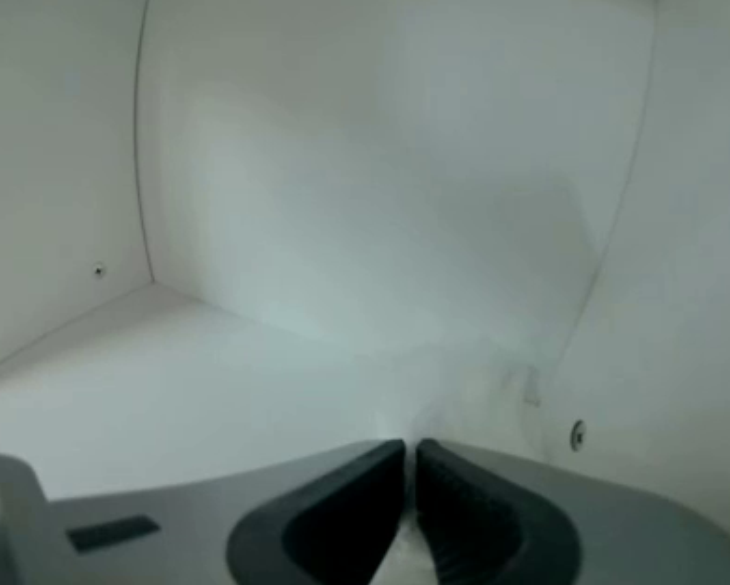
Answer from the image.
(1) So how far away from us is pixel (608, 101) in this picture? Use cm.
Solution: 8.0 centimetres
(2) What's the depth of pixel (161, 261) in this frame? Use cm.
Solution: 26.1 centimetres
(3) depth from camera for pixel (216, 252)
Use cm.
Solution: 21.3 centimetres
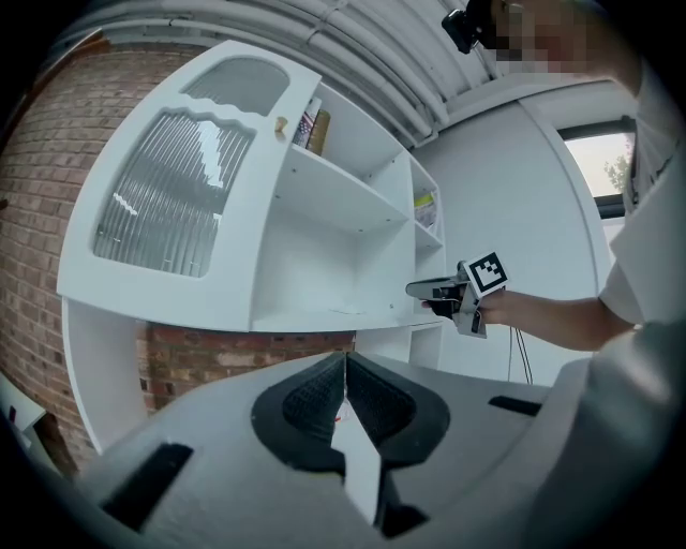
(4) So how far away from us is pixel (371, 276) in this picture? Use cm.
Solution: 56.2 centimetres
(5) What's the depth of pixel (228, 267) in this frame? Use cm.
Solution: 17.6 centimetres
(6) depth from camera for pixel (481, 303)
Use cm.
Solution: 23.0 centimetres
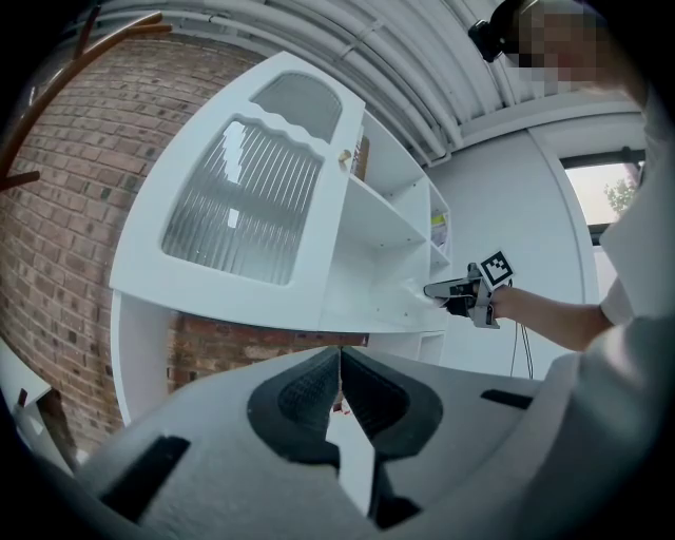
(7) So how far away from us is pixel (211, 234) in this picture? Use cm.
Solution: 17.1 centimetres
(8) What's the depth of pixel (250, 347) in this frame? Use cm.
Solution: 45.7 centimetres
(9) depth from camera for pixel (440, 151)
Use cm.
Solution: 91.6 centimetres
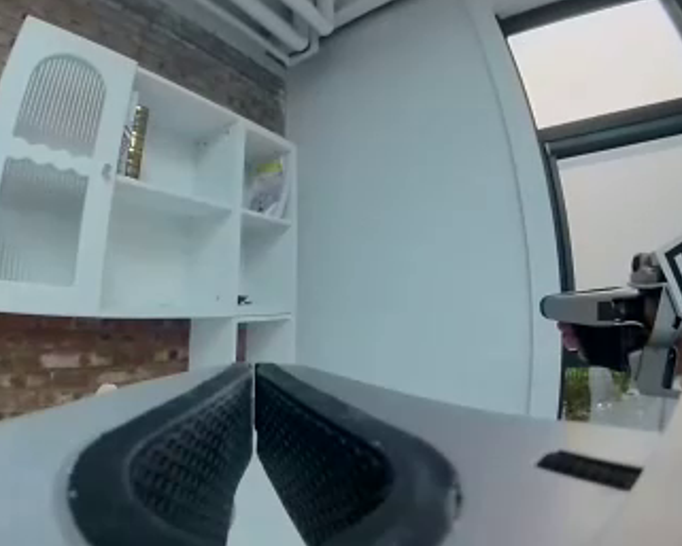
(10) So how far away from us is pixel (245, 143) in this picture? Use cm.
Solution: 105.6 centimetres
(11) What's the depth of pixel (37, 283) in this frame? Use cm.
Solution: 44.6 centimetres
(12) depth from camera for pixel (343, 287)
Use cm.
Solution: 143.3 centimetres
